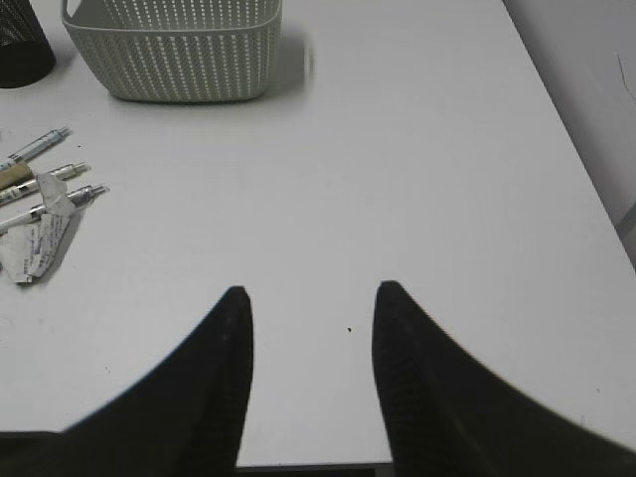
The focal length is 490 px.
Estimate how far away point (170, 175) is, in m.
0.453
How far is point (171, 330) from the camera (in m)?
0.359
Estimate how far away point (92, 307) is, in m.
0.371
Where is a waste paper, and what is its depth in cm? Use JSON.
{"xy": [35, 244], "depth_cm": 39.6}
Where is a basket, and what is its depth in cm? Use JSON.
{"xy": [168, 50], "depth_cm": 45.2}
